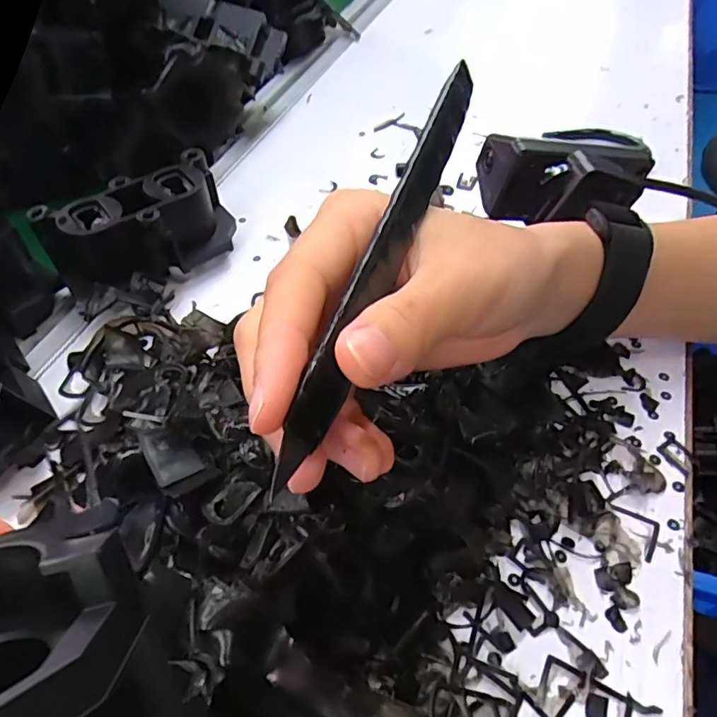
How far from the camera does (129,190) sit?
0.959 feet

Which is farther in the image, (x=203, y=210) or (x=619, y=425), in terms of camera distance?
(x=203, y=210)

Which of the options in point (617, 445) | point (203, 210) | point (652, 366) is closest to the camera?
point (617, 445)

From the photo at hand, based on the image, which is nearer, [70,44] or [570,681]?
[570,681]

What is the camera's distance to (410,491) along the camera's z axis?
19.9 centimetres

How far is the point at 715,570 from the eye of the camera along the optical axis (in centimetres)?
71.5

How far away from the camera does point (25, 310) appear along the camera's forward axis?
0.930 ft

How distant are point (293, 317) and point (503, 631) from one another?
144 mm

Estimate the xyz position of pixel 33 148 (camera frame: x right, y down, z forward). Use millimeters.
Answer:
(-216, -139, 362)

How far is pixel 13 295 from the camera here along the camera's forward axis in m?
0.280

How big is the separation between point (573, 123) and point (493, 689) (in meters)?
1.818

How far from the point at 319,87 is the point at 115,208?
9.84 inches

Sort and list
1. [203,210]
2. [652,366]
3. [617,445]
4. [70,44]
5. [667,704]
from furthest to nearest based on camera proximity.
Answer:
[70,44]
[203,210]
[652,366]
[617,445]
[667,704]

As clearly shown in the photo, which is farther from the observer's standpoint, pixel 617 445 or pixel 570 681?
pixel 617 445

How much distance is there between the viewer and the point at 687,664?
0.610ft

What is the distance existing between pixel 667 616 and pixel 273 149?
376 mm

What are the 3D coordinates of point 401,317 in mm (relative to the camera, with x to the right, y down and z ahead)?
(10, -9, 126)

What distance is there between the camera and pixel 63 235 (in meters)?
0.276

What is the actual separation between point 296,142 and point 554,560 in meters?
0.340

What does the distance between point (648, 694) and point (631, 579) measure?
37 mm

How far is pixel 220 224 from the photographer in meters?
0.326

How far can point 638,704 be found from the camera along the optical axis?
178 millimetres

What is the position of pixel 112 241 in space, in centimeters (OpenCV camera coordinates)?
(-12.7, -6.0, 28.1)
